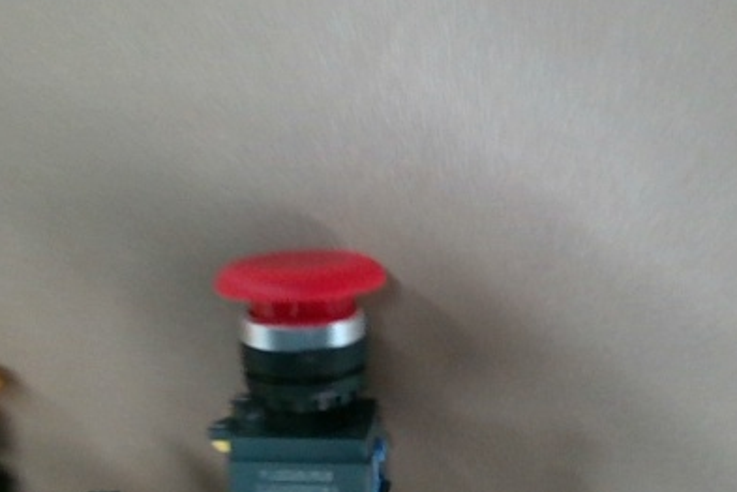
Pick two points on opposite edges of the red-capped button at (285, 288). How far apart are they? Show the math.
True span: about 3.7 cm
Edge pixels: (216, 288), (377, 288)
Apparent span = 377 - 216 = 161 px
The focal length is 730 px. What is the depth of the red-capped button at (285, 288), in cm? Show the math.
Distance = focal length * true span / apparent span = 730 * 3.7 / 161 = 16.8 cm
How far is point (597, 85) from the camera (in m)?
0.177
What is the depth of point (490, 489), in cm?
18.8
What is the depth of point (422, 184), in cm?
18.2
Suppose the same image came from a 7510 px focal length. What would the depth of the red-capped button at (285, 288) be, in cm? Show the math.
Distance = focal length * true span / apparent span = 7510 * 3.7 / 161 = 172.6 cm
